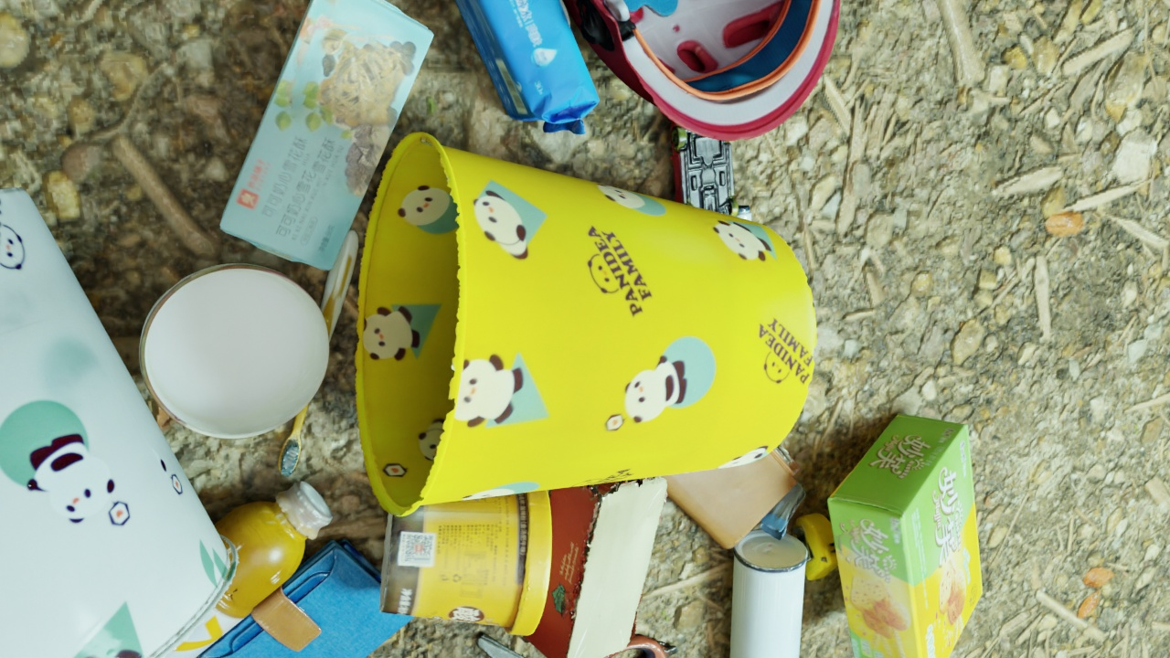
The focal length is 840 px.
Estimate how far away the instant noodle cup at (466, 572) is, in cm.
63.7
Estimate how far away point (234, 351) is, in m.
0.525
